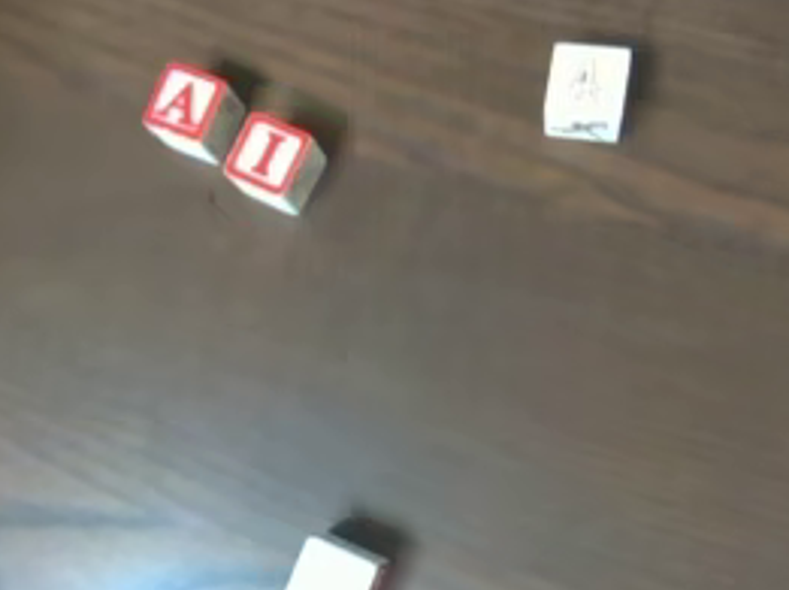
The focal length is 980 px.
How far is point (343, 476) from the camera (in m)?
0.422
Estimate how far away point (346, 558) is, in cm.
38.8
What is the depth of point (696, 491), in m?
0.390
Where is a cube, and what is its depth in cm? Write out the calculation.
Position in the image: (276, 161)
Endpoints: (237, 143), (316, 183)
Apparent size = sqrt((316 - 237)^2 + (183 - 143)^2) = 89 px
Real size: about 3.7 cm
Depth = focal length * real size / apparent size = 980 * 3.7 / 89 = 40.7 cm
